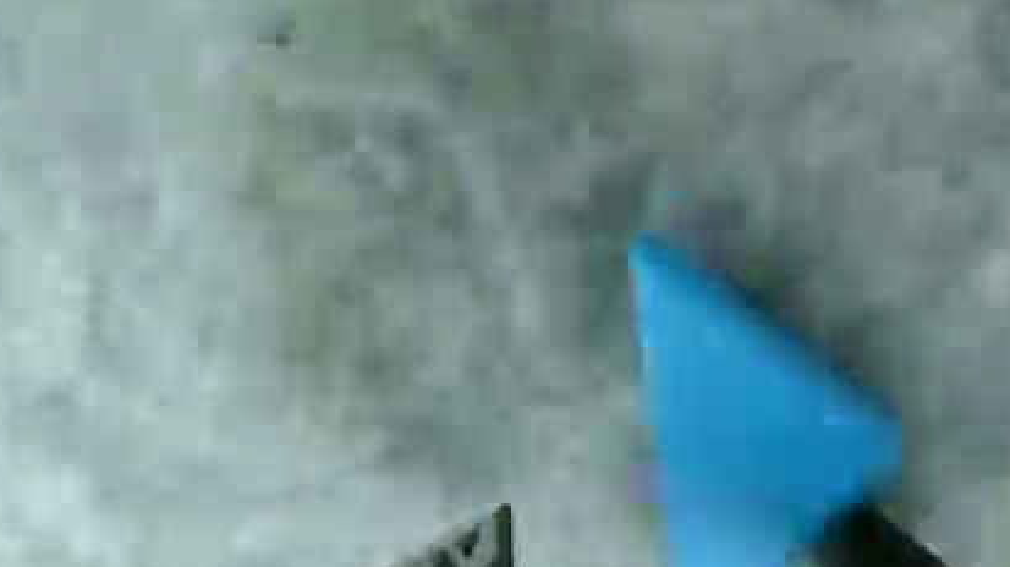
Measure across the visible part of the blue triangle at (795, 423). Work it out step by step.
True size ≈ 2.3 cm
Endpoints: (653, 443), (893, 411)
Apparent size = √((893 − 653)² + (443 − 411)²) = 242 px
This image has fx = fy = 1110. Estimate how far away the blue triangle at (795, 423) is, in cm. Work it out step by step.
Depth = focal length × true size ÷ apparent size = 1110 × 2.3 ÷ 242 = 10.5 cm
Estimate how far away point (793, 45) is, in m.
0.097
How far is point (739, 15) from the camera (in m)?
0.097
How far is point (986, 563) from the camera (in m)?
0.111
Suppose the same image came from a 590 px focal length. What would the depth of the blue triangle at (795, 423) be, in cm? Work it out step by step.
Depth = focal length × true size ÷ apparent size = 590 × 2.3 ÷ 242 = 5.6 cm
